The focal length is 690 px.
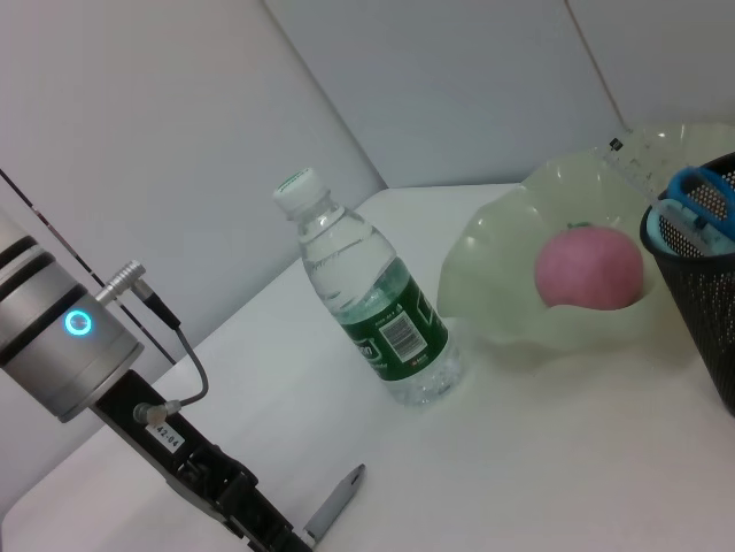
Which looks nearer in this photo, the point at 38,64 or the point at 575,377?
the point at 575,377

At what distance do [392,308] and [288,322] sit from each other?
31.6cm

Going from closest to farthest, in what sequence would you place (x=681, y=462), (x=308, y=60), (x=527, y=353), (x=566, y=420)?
(x=681, y=462) → (x=566, y=420) → (x=527, y=353) → (x=308, y=60)

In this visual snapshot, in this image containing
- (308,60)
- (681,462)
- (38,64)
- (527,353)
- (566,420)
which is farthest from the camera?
(308,60)

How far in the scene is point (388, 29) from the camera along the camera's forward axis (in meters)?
0.701

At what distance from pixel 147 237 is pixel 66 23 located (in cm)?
24.4

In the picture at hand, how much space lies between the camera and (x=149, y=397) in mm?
371

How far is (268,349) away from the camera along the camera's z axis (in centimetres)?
71.6

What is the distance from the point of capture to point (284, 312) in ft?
2.536

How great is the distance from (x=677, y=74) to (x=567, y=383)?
0.802 ft

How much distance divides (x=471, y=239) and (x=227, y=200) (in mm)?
429

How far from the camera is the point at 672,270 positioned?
290mm

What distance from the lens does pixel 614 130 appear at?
582mm

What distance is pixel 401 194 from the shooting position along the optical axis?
2.877ft

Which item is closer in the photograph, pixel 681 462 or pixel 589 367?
pixel 681 462

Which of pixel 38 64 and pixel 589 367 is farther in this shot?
pixel 38 64

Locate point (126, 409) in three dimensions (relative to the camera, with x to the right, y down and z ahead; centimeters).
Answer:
(-12.8, 6.8, 36.2)

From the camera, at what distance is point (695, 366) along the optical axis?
1.229 feet

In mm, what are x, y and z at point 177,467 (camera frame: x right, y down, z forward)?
(-104, 99, 367)

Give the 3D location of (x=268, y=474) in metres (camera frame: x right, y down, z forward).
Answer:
(-0.080, 0.147, 0.524)

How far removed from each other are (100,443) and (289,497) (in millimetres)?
371

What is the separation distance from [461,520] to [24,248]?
264 mm

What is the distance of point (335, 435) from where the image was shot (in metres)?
0.515
